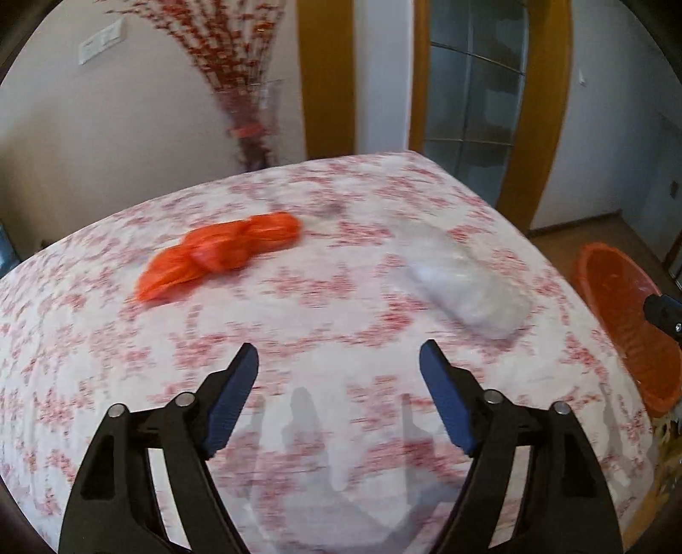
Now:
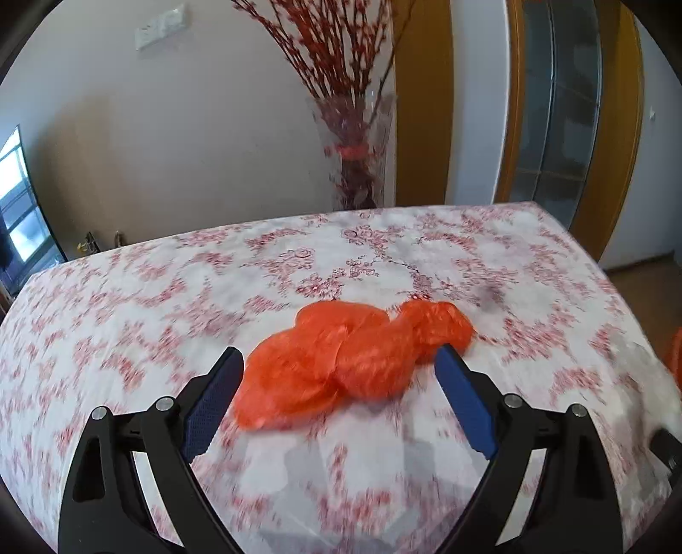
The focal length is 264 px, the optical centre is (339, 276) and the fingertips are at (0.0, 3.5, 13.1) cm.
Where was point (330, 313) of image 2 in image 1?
[204, 231]
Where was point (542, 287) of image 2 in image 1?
[389, 201]
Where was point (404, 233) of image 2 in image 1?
[275, 181]
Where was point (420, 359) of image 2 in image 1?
[256, 248]
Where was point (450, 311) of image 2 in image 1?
[284, 217]
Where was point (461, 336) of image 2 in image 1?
[290, 232]
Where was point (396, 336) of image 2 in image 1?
[240, 234]
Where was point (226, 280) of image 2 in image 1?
[145, 230]
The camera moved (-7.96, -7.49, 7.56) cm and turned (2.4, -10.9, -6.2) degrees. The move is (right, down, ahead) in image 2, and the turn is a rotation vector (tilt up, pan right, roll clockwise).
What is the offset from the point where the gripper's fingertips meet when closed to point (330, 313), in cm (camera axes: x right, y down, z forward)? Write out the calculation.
Match in image 1: (204, 231)
Lens distortion: too large to triangulate
Depth ≈ 18.0 cm
Right of the camera = (x - centre x) * depth / focal length = (330 - 339) * 18.0 / 264 = -0.6 cm
Down from the camera = (y - centre y) * depth / focal length = (313 - 276) * 18.0 / 264 = 2.5 cm
Offset = (right, down, depth) - fingertips = (-0.6, 2.5, 18.0) - (0.0, 3.5, 13.1) = (-0.6, -1.0, 4.9) cm
Is that point where the fingertips would close? no
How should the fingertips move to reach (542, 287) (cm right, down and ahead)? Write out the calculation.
Match in image 1: (389, 201)
Lens distortion: too large to triangulate
Depth ≈ 20.2 cm
Right of the camera ≈ 20.0 cm
Down from the camera ≈ 1.0 cm
Offset = (right, down, depth) - fingertips = (20.0, 1.0, 20.2) - (0.0, 3.5, 13.1) = (20.0, -2.5, 7.1) cm
Is that point where the fingertips would close? no
